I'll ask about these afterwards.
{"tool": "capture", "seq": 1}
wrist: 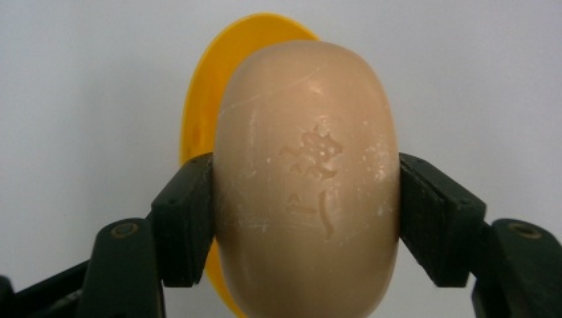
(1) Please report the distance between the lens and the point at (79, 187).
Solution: 15.6 cm.
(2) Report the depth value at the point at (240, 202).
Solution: 7.4 cm.
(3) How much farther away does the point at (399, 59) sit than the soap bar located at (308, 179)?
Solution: 11.1 cm.
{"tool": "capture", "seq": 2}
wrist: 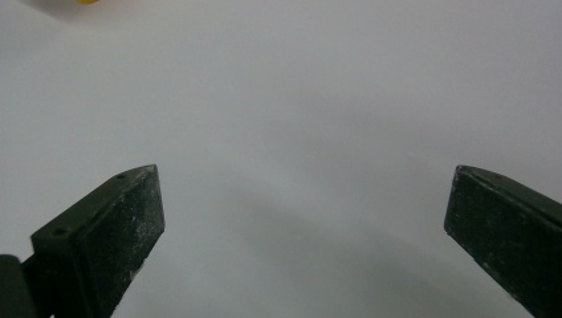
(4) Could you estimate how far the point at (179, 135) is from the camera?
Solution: 15.9 cm.
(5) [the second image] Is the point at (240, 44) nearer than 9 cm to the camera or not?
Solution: No.
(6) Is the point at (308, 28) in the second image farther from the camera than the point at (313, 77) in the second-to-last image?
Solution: Yes.
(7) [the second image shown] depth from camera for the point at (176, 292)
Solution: 11.8 cm.
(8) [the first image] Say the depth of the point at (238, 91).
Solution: 7.9 cm.
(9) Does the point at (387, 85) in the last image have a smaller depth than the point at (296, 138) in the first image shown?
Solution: No.
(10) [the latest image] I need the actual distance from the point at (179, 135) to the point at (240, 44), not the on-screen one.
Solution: 7.9 cm.
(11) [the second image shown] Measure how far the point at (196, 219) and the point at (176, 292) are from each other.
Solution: 3.1 cm.
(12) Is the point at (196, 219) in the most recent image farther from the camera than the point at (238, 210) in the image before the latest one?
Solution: Yes.
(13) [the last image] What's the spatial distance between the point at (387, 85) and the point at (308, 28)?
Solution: 7.1 cm.
